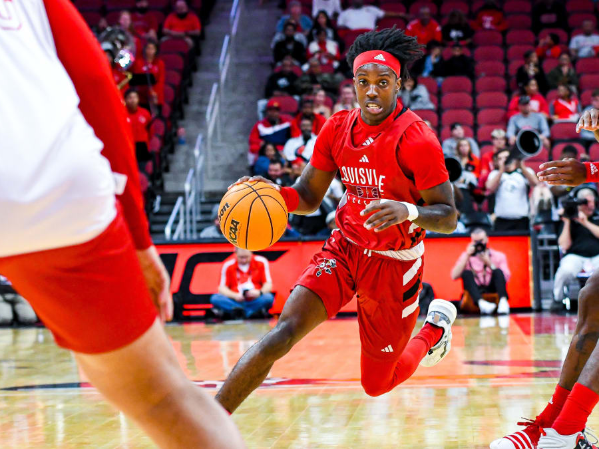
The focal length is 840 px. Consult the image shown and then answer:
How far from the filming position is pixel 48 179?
1.81 meters

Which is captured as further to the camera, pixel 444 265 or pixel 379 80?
pixel 444 265

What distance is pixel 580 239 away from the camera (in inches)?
415

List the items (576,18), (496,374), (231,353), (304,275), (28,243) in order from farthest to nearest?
(576,18)
(231,353)
(496,374)
(304,275)
(28,243)

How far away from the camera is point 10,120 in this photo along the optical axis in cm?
179

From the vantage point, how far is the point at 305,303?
4241 mm

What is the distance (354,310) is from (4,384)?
5677mm

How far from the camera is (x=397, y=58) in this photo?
4.49 m

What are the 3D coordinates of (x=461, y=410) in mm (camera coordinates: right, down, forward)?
(993, 1143, 5092)

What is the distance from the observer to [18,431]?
4.96 m

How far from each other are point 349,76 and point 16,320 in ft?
24.8

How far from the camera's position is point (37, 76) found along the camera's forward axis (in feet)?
6.10

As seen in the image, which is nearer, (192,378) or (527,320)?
(192,378)

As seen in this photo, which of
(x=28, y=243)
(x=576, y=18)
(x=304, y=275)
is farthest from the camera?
(x=576, y=18)

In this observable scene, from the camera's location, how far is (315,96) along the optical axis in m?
14.0

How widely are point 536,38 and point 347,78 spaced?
3.90m

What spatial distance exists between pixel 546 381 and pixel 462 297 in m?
5.04

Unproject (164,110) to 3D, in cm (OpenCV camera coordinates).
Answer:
(-251, -212, 1566)

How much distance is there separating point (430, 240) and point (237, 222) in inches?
280

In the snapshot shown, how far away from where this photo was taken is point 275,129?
13.9 metres

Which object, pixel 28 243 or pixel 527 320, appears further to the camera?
pixel 527 320

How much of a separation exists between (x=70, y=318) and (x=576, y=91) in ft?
44.6

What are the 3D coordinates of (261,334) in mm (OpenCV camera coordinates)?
(-435, 1259, 9569)
